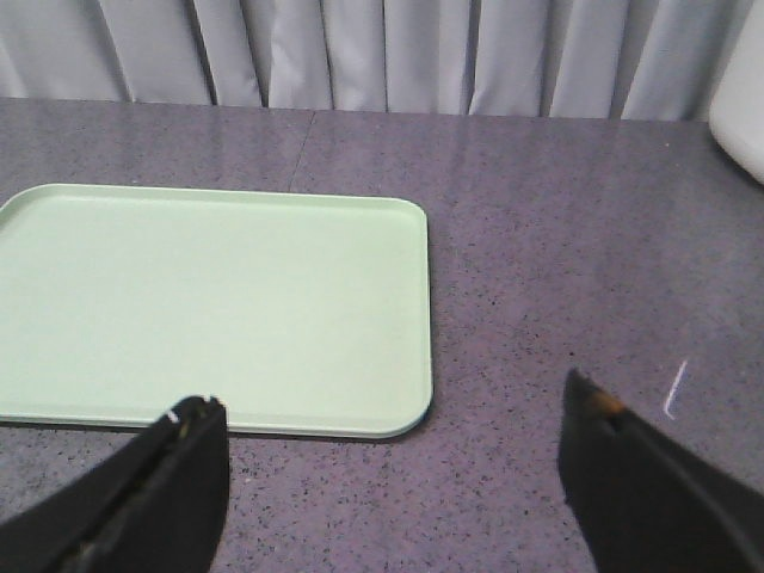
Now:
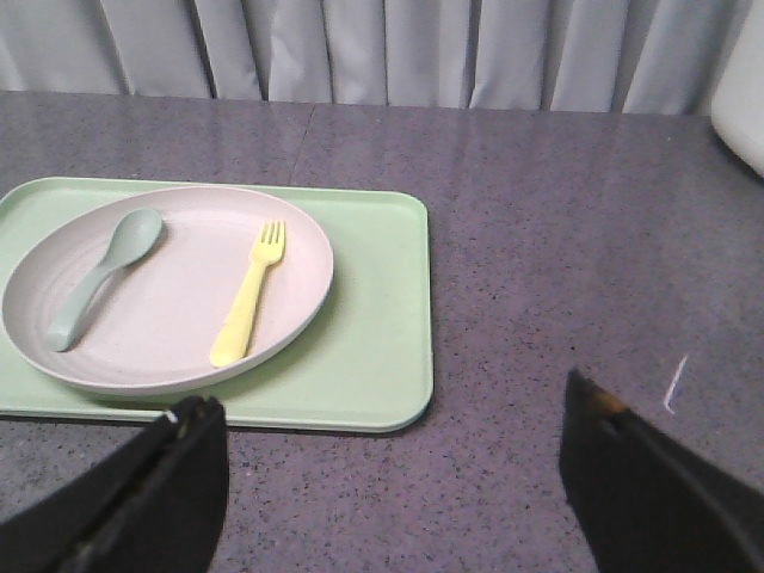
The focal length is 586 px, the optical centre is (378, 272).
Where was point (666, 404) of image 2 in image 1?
[666, 409]
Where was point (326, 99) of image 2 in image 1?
[326, 106]
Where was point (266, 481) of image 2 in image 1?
[266, 487]
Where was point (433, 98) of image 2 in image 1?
[433, 105]
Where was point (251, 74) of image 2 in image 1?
[251, 81]
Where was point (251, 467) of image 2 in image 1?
[250, 473]
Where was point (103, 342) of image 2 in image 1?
[103, 348]
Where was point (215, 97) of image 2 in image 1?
[215, 103]
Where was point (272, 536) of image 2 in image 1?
[271, 542]
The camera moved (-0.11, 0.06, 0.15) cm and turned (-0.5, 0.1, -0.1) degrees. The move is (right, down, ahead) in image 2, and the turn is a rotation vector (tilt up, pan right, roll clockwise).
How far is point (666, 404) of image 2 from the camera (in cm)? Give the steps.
In image 1: (666, 409)
Lens distortion: small
Without the rotation = (666, 409) rotated by (0.5, -0.1, 0.1) degrees = (664, 404)
Shift in x = 664 − 666 = -2 px, too small to triangulate
Estimated depth ≈ 37.4 cm
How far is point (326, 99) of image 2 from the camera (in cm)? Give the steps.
In image 1: (326, 106)
Lens distortion: small
Without the rotation = (326, 106) rotated by (0.5, -0.1, 0.1) degrees = (325, 100)
Shift in x = 325 − 326 = -1 px, too small to triangulate
Estimated depth ≈ 73.2 cm
